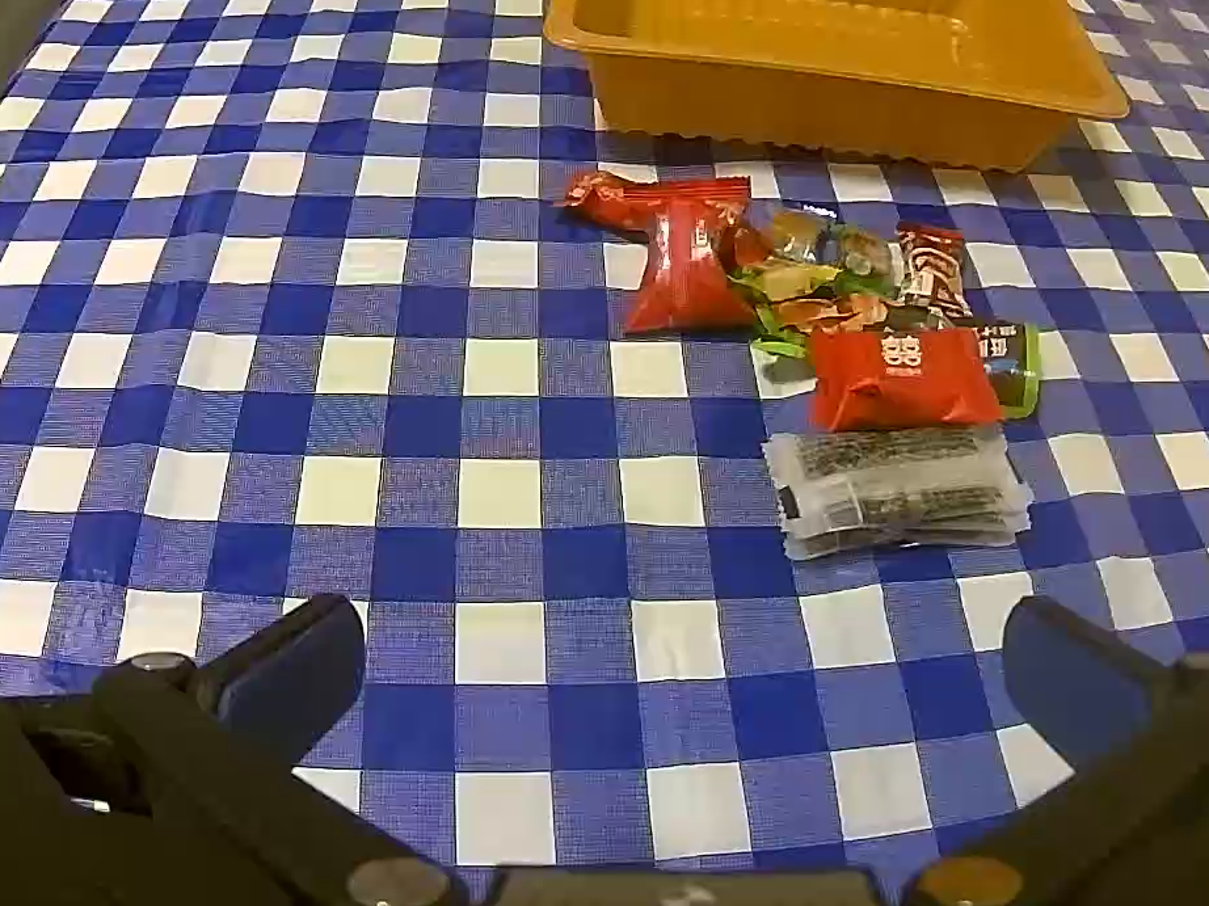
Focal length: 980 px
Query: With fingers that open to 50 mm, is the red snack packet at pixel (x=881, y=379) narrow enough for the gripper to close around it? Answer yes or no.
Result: Yes.
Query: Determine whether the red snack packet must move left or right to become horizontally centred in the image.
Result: Left.
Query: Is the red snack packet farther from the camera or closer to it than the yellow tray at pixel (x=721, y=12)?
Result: Closer.
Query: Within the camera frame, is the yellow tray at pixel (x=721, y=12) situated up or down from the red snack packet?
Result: Up.
